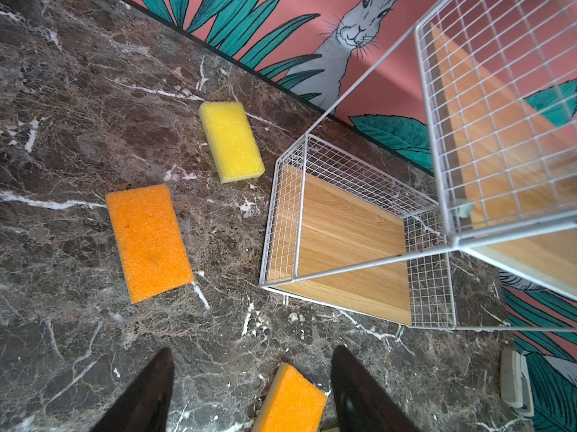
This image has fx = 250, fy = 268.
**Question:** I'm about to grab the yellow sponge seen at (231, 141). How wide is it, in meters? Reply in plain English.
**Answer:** To grasp the yellow sponge seen at (231, 141), the gripper must open about 0.070 m.

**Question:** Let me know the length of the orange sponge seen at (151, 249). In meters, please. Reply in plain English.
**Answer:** The longest measurement of the orange sponge seen at (151, 249) is around 0.115 m.

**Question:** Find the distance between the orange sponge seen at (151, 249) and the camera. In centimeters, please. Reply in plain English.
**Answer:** The orange sponge seen at (151, 249) appears at a camera distance of 28.2 cm.

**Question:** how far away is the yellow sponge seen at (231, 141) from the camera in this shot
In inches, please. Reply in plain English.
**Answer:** The range from the camera to the yellow sponge seen at (231, 141) is 14.6 in.

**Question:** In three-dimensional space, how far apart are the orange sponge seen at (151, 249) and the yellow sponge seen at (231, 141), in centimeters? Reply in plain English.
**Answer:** As the crow flies, the orange sponge seen at (151, 249) to the yellow sponge seen at (231, 141) is 18.3 cm.

